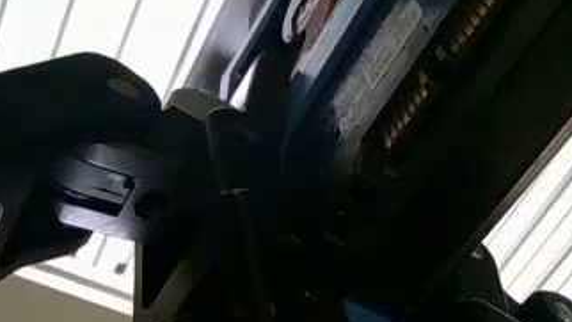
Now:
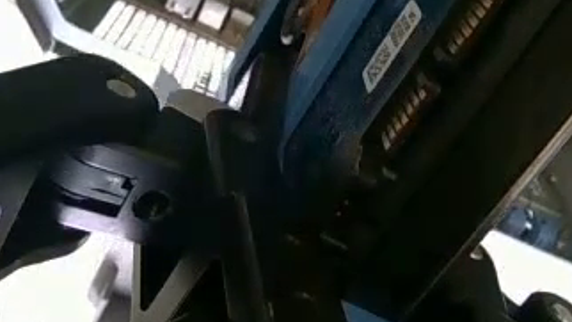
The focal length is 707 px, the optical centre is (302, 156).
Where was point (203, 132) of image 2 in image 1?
on the gripper
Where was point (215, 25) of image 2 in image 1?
out of view
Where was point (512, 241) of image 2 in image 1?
out of view
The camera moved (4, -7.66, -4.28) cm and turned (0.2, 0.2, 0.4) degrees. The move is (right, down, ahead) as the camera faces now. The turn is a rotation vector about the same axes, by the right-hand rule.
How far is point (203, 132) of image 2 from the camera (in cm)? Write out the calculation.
In image 1: it moves with the camera, so can't triangulate
Depth by eye ≈ 11.9 cm
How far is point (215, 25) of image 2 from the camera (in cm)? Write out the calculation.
In image 1: out of view, so can't triangulate
Depth by eye ≈ 41.8 cm
